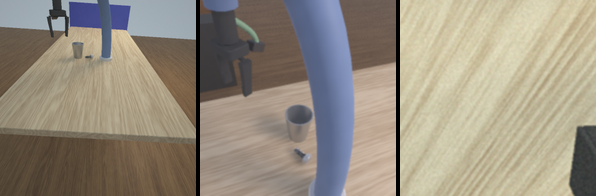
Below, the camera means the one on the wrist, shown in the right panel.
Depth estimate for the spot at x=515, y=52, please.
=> 27.0 centimetres
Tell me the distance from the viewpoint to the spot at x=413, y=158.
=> 31.2 centimetres
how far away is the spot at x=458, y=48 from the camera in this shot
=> 26.1 centimetres
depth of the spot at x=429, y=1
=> 23.9 centimetres
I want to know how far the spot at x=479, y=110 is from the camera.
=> 29.4 centimetres
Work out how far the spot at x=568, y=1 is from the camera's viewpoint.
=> 25.3 centimetres
